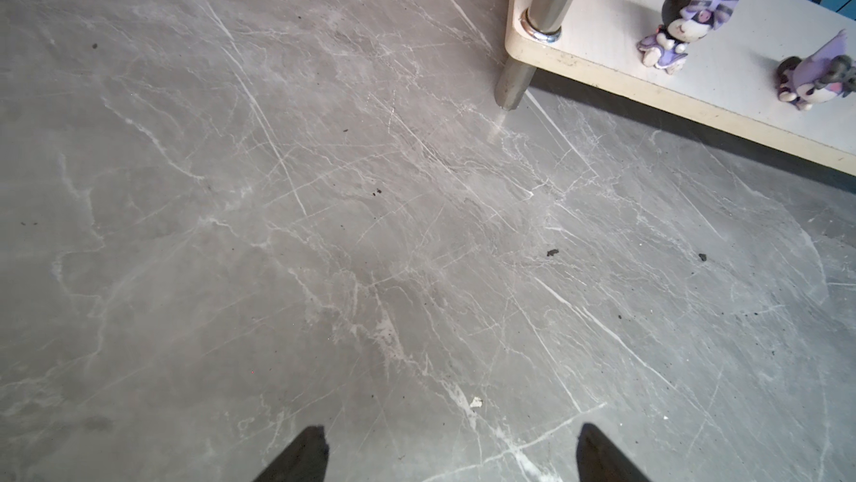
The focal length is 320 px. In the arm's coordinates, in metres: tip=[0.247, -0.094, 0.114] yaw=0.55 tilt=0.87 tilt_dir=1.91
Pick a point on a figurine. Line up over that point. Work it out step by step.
Figurine: at (699, 6)
Going straight down, the gripper lands at: (405, 421)
Offset right in the image ~ 0.158 m
Offset up in the image ~ 0.222 m
Image right, in the arm's axes = (cos(yaw), sin(yaw)) = (cos(0.55), sin(0.55)) = (0.853, 0.523)
Image up, in the arm's axes = (-sin(yaw), cos(yaw)) = (-0.523, 0.853)
Move = offset right * image right + offset up * image up = 0.158 * (0.853, 0.523) + 0.222 * (-0.523, 0.853) = (0.019, 0.272) m
Target = tip + move = (0.247, -0.094) + (0.019, 0.272) = (0.266, 0.178) m
Length of the move = sqrt(0.019**2 + 0.272**2) = 0.273 m
Already lined up (within 0.02 m)? 0.273 >= 0.02, so no
